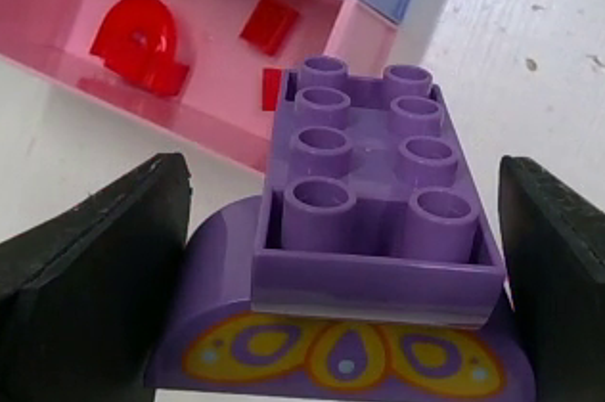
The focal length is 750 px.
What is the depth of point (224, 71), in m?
0.35
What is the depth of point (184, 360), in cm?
10.7
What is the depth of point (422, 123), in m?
0.12
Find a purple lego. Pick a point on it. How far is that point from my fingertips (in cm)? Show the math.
Where the fingertips would meet: pixel (341, 172), depth ≈ 14.9 cm
Purple lego: pixel (372, 232), depth ≈ 10.1 cm
Ahead = object depth - fingertip depth = 10.1 - 14.9 = -4.8 cm
Right of the fingertips ≈ 0.6 cm
Down from the fingertips ≈ 0.3 cm
Distance = sqrt(ahead^2 + right^2 + down^2) = sqrt((-4.8)^2 + 0.6^2 + 0.3^2) = 4.8 cm
